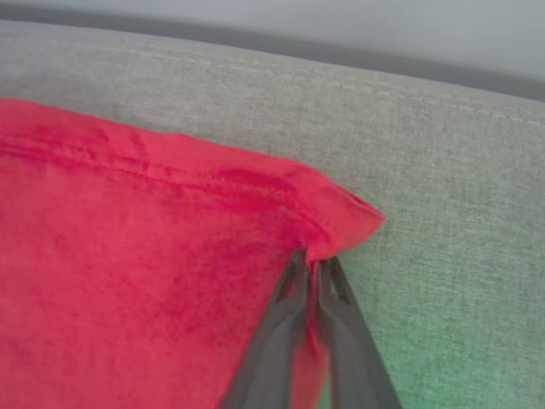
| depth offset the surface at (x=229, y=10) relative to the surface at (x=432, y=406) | 9.0 cm |
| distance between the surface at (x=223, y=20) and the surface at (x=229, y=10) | 0.9 cm |
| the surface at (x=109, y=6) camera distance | 21.5 cm |
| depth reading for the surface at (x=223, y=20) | 20.7 cm |
